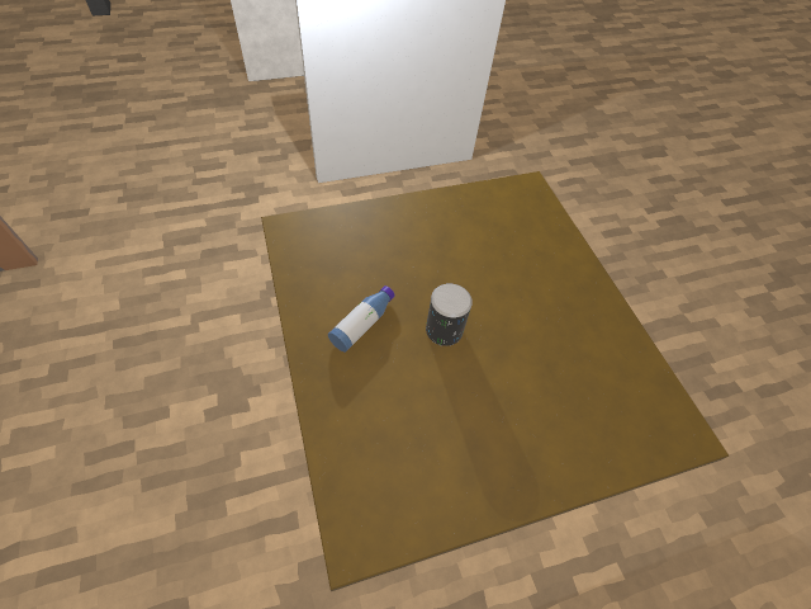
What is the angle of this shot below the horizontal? 55°.
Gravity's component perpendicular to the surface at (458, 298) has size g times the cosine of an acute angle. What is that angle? 0°.
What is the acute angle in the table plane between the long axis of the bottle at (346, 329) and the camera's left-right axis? 52°.
